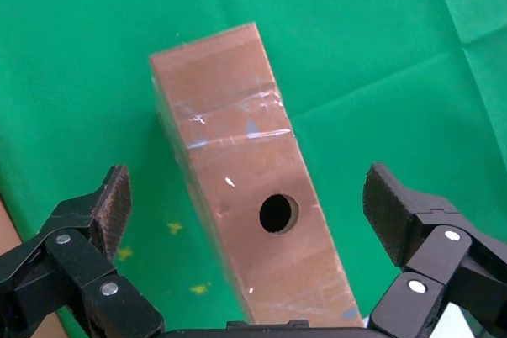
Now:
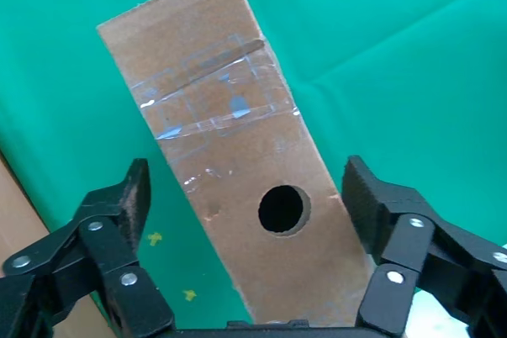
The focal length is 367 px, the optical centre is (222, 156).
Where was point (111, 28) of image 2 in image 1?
[162, 58]
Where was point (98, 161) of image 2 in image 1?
[80, 173]
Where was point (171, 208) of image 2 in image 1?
[144, 225]
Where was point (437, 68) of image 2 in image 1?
[386, 122]
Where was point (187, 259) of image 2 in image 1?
[154, 276]
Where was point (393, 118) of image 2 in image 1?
[348, 161]
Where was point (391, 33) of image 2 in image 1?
[350, 88]
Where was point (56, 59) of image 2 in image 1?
[53, 74]
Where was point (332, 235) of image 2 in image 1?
[308, 238]
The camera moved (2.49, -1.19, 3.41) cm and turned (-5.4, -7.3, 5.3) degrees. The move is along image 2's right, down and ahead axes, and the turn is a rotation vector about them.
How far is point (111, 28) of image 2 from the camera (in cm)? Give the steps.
Same point in image 1: (162, 58)
Lens distortion: small
Corrected for the turn = (162, 58) rotated by (5.4, 7.3, -5.3) degrees = (198, 26)
Disparity in x = 198 − 111 = 87 px
Pixels from centre = 198 − 222 = -24 px
Depth = (focal length × move right − pixels from centre × move ahead) ÷ disparity = (367 × 2.49 − (-24) × 3.41) ÷ 87 = (913.83 − (-81.84)) ÷ 87 = 995.67 ÷ 87 = 11.4 cm
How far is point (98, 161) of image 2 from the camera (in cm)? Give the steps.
Same point in image 1: (80, 173)
Lens distortion: small
Corrected for the turn = (80, 173) rotated by (5.4, 7.3, -5.3) degrees = (132, 149)
Disparity in x = 132 − 98 = 34 px
Pixels from centre = 132 − 222 = -90 px
Depth = (focal length × move right − pixels from centre × move ahead) ÷ disparity = (367 × 2.49 − (-90) × 3.41) ÷ 34 = (913.83 − (-306.9)) ÷ 34 = 1220.73 ÷ 34 = 35.9 cm
